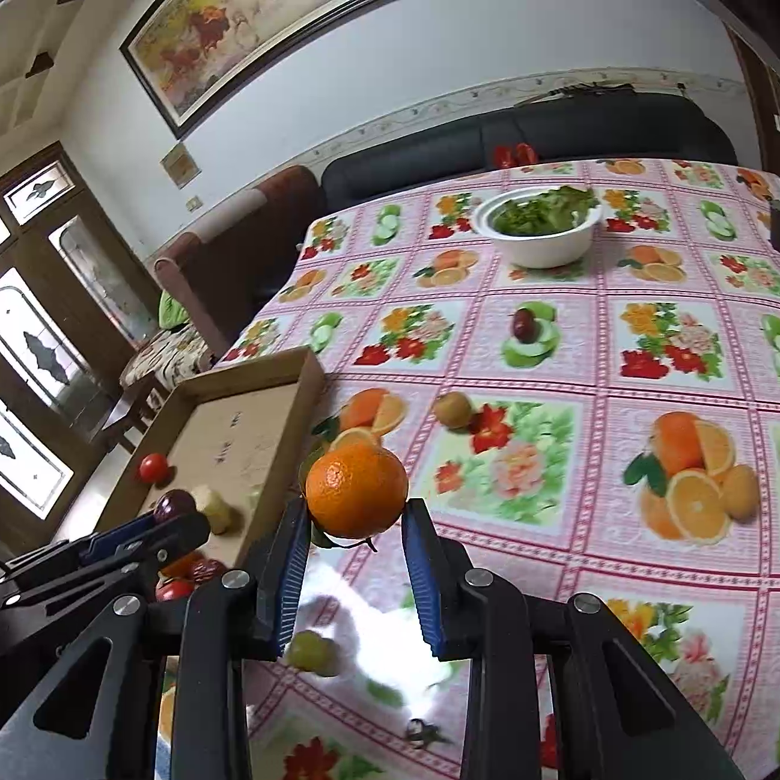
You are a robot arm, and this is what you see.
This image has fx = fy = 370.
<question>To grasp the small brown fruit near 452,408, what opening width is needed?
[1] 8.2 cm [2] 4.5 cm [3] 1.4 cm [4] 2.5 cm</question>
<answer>[4] 2.5 cm</answer>
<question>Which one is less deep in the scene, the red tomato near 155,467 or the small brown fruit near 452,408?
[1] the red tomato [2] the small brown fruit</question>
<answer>[2] the small brown fruit</answer>
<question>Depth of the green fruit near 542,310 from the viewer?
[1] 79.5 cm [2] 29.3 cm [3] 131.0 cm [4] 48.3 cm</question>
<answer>[2] 29.3 cm</answer>
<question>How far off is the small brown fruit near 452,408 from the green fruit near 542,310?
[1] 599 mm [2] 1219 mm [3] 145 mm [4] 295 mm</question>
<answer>[3] 145 mm</answer>
